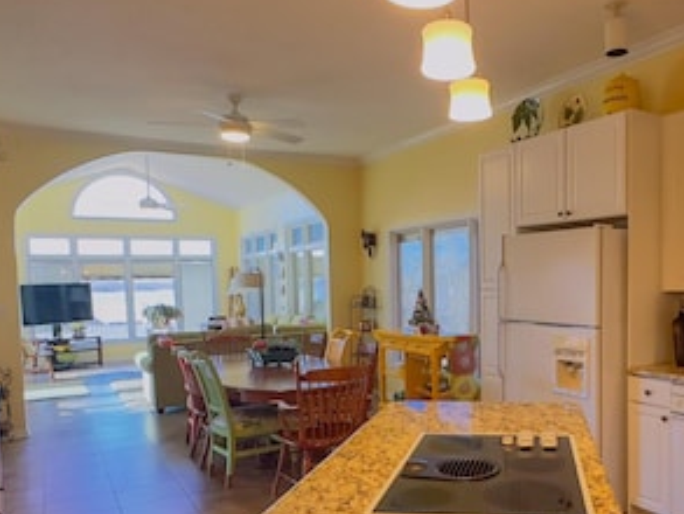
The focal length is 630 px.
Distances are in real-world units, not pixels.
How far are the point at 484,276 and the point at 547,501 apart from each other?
3364 millimetres

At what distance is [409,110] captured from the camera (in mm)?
5400

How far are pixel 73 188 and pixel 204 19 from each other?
9.67m

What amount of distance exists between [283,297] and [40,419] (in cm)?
443

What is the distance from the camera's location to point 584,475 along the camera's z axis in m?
1.51

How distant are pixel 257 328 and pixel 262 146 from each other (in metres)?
1.97

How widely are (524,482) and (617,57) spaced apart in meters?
3.01

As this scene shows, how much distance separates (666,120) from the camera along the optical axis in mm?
3361

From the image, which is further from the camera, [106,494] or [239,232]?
[239,232]

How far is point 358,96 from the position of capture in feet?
16.6

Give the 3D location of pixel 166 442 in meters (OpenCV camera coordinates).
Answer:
(-1.45, 1.63, 5.76)

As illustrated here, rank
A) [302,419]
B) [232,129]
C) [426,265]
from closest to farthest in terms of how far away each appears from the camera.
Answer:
[302,419] < [232,129] < [426,265]

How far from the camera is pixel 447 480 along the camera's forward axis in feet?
5.09

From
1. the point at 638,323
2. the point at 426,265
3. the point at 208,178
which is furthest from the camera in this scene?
the point at 208,178

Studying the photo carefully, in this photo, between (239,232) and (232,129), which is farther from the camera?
(239,232)

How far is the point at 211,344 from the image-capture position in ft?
22.1

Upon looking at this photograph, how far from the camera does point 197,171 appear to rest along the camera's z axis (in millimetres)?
11309

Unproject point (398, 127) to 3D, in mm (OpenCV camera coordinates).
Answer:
(567, -1177, 5962)

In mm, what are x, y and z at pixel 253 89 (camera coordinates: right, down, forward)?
(-585, -1199, 4977)

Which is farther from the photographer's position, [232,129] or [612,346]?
[232,129]

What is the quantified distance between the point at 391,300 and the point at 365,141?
1687 millimetres

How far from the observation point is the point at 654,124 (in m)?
3.37

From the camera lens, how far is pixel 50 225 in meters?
12.5
